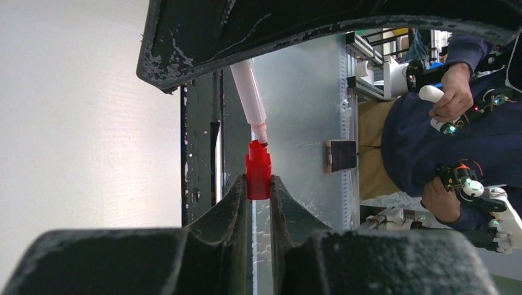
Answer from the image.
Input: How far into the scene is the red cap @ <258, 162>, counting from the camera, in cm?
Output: Approx. 13.0 centimetres.
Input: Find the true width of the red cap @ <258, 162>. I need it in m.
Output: Approx. 0.012 metres.
